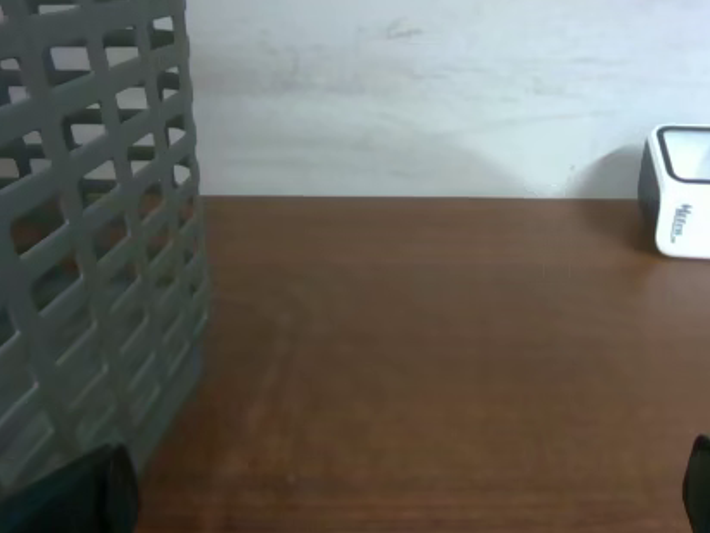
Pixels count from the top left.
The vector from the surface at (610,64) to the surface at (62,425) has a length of 56.0 centimeters.
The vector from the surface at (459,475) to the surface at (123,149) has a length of 22.7 centimeters.
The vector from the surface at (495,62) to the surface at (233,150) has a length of 31.3 centimeters.
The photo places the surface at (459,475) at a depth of 29.7 centimeters.
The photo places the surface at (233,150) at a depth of 67.2 centimeters.
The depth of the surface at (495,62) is 56.6 centimeters.
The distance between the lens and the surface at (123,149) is 23.5 centimeters.
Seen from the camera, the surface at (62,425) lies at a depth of 21.2 centimeters.
